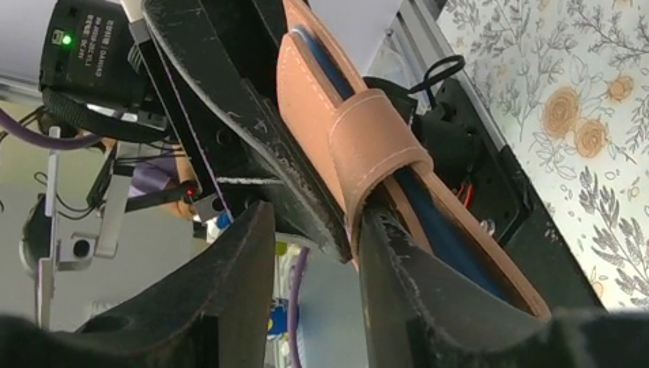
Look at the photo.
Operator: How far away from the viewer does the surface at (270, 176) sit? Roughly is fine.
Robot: It's roughly 22 centimeters from the lens.
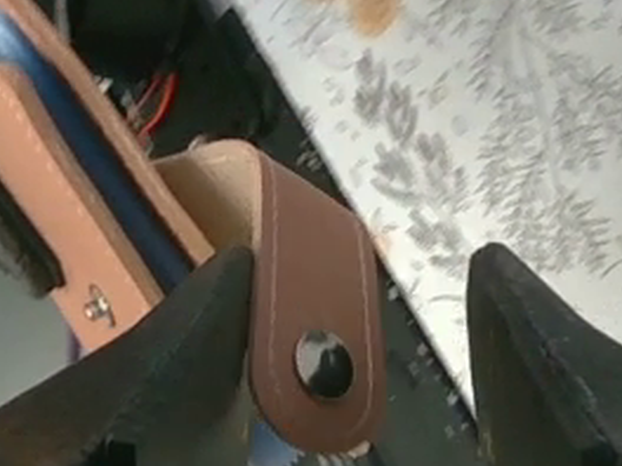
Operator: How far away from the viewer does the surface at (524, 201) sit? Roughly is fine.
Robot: It's roughly 37 centimeters from the lens.
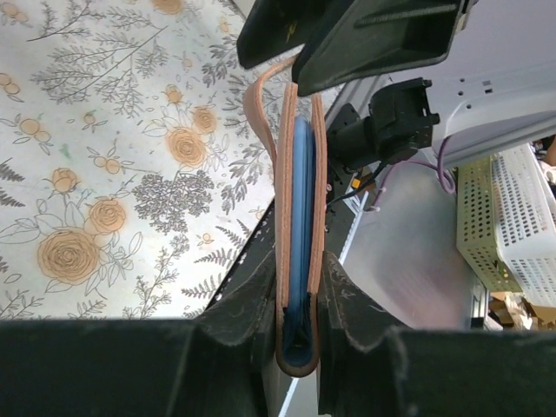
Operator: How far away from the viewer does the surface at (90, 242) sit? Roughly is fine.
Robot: It's roughly 29 centimeters from the lens.
